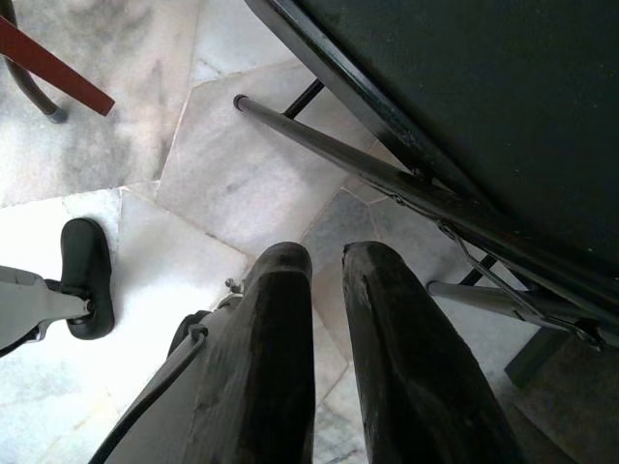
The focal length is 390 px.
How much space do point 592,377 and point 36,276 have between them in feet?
2.275

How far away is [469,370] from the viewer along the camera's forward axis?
6.2 centimetres

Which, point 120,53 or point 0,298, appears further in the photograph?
point 120,53

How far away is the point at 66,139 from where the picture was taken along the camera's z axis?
62.1cm

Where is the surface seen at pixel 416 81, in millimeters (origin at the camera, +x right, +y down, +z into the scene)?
(56, -76, 202)

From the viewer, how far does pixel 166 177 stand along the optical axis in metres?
0.634

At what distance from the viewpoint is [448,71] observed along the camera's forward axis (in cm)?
19.9

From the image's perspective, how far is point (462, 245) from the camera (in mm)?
216

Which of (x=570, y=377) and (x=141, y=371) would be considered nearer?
(x=570, y=377)

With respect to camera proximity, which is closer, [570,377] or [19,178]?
[570,377]

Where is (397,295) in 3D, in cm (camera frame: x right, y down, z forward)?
(1.6, 1.2, 7.1)

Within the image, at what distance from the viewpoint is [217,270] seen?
2.125 feet

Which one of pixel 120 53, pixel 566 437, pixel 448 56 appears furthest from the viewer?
pixel 120 53

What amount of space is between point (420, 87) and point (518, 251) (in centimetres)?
9.5

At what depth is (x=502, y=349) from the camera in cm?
67.2

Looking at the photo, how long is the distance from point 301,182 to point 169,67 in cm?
27.9

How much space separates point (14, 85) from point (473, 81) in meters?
0.703

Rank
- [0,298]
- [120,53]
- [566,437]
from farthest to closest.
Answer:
[120,53] > [566,437] > [0,298]

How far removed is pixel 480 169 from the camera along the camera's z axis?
0.206 meters

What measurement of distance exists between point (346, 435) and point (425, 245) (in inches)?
14.02

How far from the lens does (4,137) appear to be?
0.618 metres

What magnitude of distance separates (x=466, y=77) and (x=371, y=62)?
0.049 meters

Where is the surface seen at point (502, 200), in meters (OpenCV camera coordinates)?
(0.102, -0.014, 0.204)
